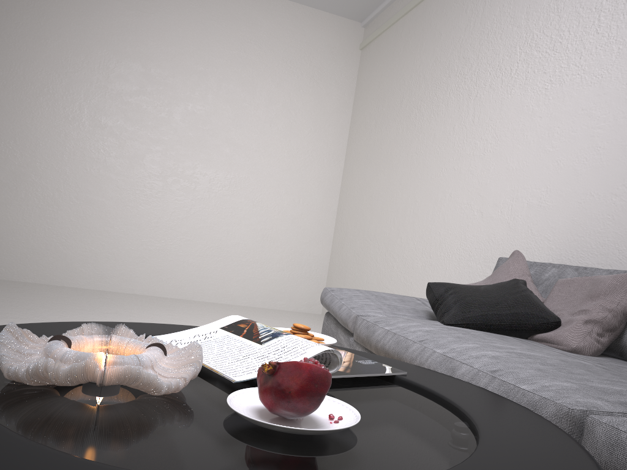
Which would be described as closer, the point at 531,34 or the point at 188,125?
the point at 531,34

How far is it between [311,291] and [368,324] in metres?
3.91

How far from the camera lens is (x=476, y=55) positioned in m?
3.70

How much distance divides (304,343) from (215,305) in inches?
177

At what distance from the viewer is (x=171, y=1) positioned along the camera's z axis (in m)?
5.27

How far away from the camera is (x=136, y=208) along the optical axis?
519 centimetres

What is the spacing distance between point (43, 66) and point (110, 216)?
1463mm

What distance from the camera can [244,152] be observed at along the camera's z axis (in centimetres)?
554

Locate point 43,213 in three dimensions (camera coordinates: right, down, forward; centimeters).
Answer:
(-265, -20, 493)

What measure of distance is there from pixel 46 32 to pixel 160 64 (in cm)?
101

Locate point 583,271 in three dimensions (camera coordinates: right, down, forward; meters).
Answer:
(0.98, 0.14, 2.15)

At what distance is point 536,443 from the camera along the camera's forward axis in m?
0.69

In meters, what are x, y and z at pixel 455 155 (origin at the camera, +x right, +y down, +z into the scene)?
(0.83, -0.55, 3.77)

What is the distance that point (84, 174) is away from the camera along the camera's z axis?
5036 mm

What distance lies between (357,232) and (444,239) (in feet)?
5.26

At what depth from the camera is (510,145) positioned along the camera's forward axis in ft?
10.5

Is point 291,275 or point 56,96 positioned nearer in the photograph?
point 56,96

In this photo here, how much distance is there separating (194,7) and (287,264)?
2.73 m

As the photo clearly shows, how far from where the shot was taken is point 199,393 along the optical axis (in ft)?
2.36

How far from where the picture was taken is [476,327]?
185 centimetres

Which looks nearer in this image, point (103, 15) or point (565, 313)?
point (565, 313)

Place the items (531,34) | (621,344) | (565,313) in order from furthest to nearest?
(531,34) > (565,313) > (621,344)

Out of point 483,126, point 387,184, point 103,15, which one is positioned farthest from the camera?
point 103,15
